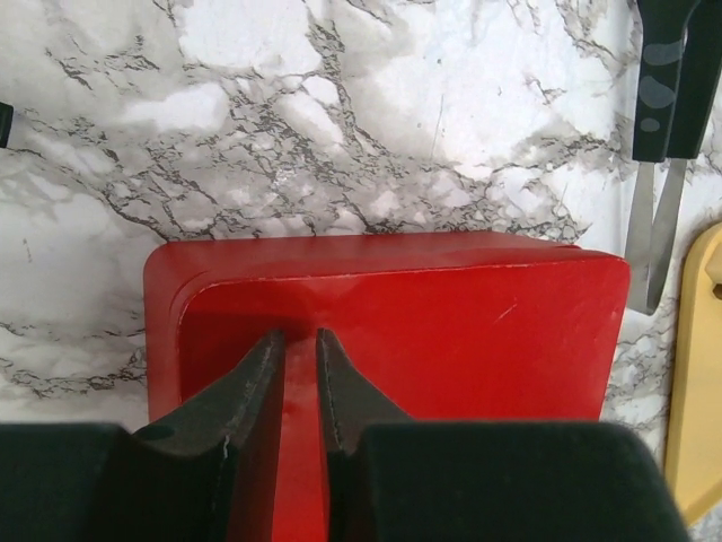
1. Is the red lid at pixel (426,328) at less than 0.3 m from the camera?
Yes.
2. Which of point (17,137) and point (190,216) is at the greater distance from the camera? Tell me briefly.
Farther: point (190,216)
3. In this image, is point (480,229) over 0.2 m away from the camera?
Yes.
